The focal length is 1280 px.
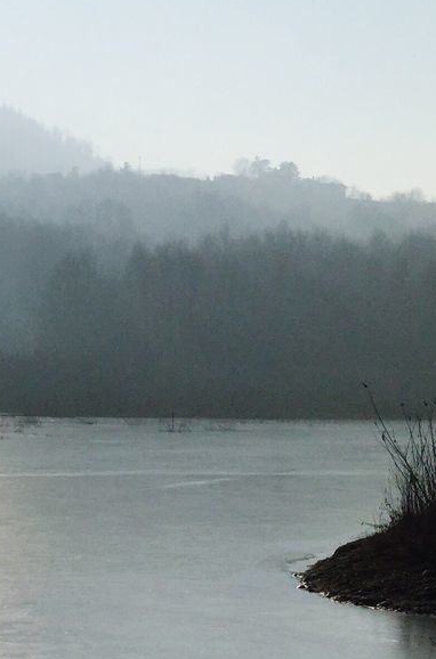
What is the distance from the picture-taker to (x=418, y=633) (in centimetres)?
740

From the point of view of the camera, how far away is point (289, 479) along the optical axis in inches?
871

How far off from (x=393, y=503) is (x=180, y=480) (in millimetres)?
6410

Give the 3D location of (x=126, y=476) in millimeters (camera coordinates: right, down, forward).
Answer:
(-1610, 2572, 22317)

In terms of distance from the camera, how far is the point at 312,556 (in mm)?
11011

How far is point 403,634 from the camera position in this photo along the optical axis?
7358 millimetres

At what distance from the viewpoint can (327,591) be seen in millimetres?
9001

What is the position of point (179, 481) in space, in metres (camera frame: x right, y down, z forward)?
(-0.63, 2.52, 21.06)

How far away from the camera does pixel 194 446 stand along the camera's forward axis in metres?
35.7

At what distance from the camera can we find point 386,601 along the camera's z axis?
8.46 metres

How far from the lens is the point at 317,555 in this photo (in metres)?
11.1

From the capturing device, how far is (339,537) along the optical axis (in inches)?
496

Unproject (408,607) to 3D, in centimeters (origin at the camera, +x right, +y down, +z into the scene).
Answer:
(125, 182, 829)
